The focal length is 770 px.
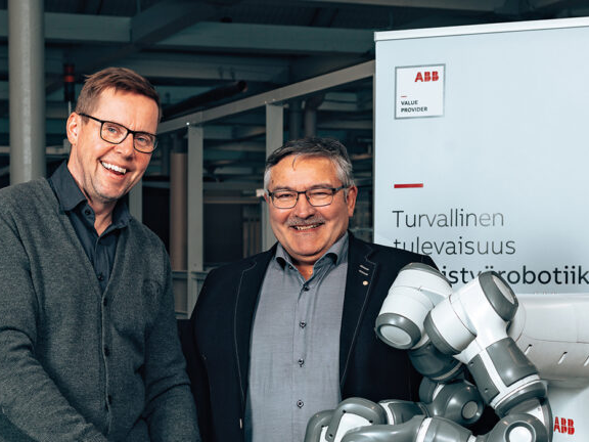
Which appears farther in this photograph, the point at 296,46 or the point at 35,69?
the point at 296,46

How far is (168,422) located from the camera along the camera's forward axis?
1732mm

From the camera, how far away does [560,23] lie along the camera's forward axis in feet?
7.58

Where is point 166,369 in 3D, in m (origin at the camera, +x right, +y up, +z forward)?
(-0.30, -0.34, 1.77)

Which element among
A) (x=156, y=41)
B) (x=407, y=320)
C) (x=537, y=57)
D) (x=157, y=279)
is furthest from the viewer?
(x=156, y=41)

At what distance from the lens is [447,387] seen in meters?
1.53

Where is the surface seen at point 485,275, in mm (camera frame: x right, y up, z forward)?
(338, -97, 1369)

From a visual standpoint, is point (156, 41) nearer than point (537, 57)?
No

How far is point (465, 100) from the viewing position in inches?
94.2

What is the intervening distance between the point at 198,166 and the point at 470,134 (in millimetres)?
3947

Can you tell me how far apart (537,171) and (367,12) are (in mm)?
6508

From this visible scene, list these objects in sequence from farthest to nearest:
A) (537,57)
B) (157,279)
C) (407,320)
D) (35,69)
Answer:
(35,69) → (537,57) → (157,279) → (407,320)

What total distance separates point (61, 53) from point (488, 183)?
24.0 feet

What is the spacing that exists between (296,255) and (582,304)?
0.72 meters

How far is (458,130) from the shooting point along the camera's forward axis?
2406mm

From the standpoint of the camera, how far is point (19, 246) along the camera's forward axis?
1.45m

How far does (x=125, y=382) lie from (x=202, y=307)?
489 millimetres

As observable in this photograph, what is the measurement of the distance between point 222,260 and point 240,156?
26.1 feet

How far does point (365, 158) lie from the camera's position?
42.5 ft

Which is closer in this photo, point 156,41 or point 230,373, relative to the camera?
point 230,373

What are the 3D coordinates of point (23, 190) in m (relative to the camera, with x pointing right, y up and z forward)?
(-0.56, 0.06, 1.57)

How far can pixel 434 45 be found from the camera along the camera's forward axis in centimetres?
241

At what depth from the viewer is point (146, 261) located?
171 centimetres
